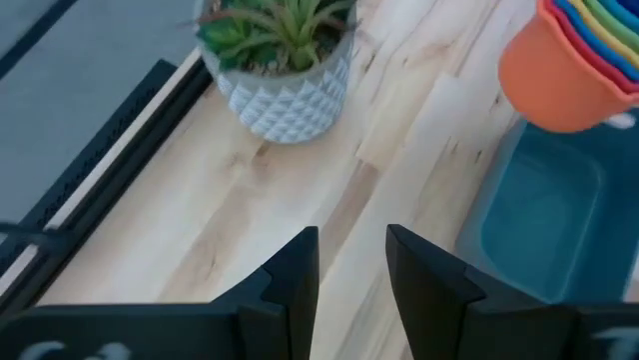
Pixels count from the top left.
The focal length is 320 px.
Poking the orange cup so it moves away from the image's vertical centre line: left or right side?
Left
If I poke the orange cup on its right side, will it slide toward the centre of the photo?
Yes
